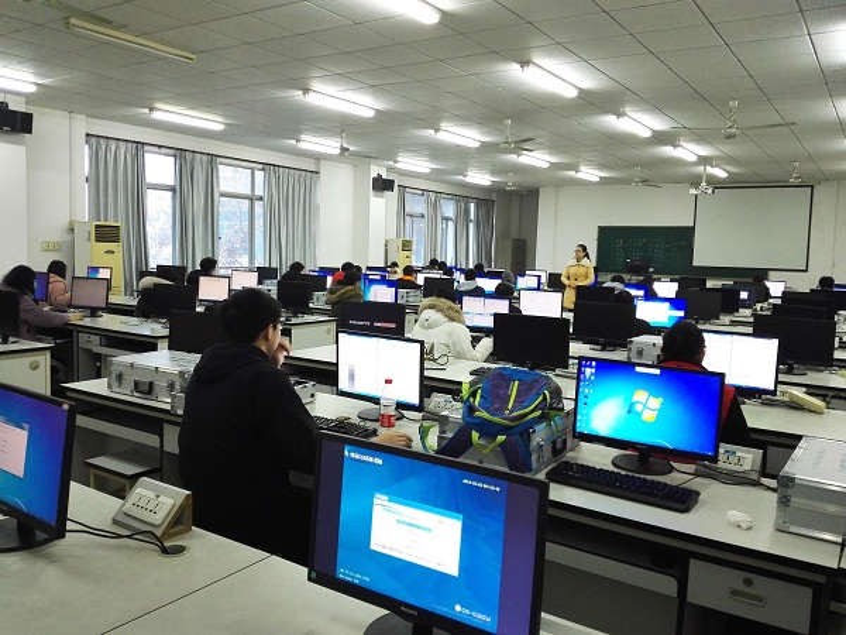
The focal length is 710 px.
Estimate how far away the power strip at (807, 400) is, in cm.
360.4
